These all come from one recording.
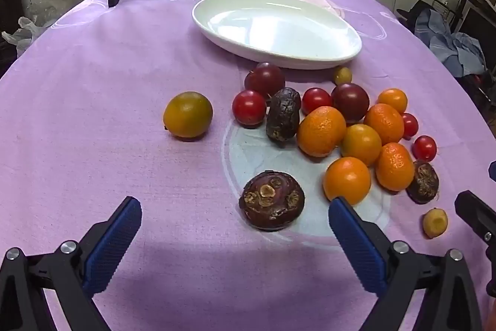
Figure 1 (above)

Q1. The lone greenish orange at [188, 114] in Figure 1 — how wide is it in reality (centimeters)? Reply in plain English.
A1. 3.8 cm wide.

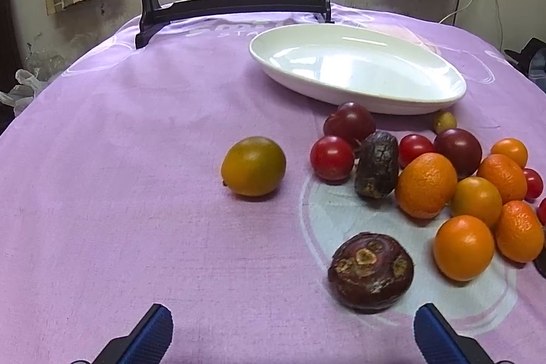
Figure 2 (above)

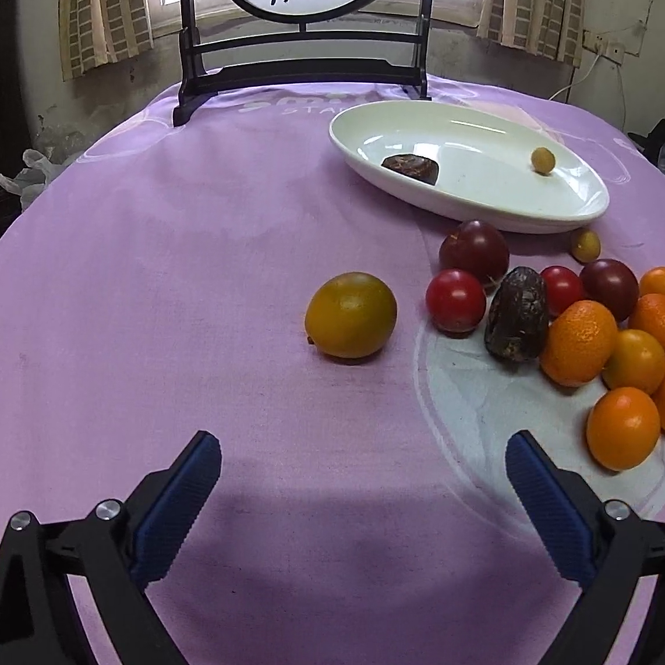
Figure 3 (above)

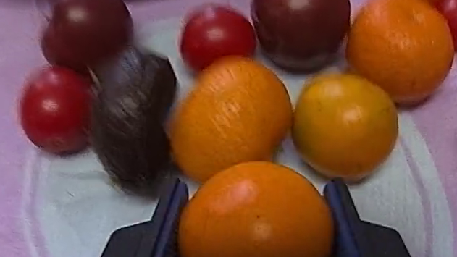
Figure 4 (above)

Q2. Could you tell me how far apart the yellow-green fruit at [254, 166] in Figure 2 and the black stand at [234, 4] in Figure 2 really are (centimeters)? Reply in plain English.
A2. ~47.1 cm

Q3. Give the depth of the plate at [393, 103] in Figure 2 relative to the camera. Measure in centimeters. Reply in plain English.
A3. That's 21.9 cm.

